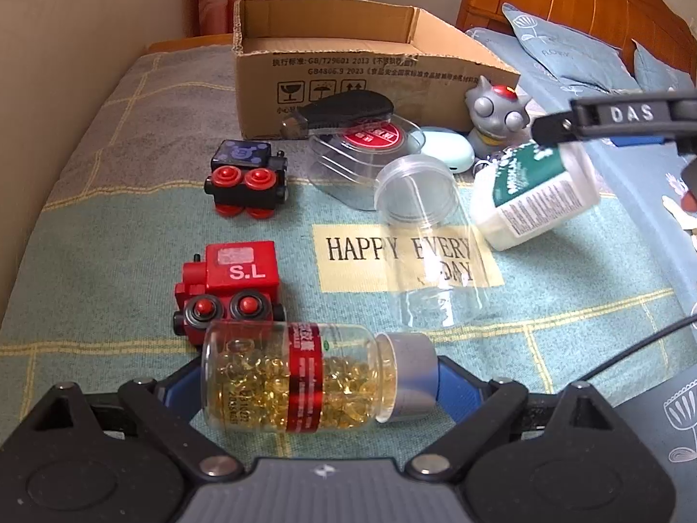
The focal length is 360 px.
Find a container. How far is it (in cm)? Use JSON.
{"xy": [303, 378], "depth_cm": 12.0}
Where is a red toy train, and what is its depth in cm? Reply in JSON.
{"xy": [235, 284], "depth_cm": 16.7}
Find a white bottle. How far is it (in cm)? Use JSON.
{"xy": [536, 188], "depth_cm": 18.5}
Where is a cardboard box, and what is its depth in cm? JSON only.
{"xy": [396, 59], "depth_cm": 23.8}
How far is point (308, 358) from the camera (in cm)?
12.3
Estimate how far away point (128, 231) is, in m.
0.217
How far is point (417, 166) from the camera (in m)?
0.197
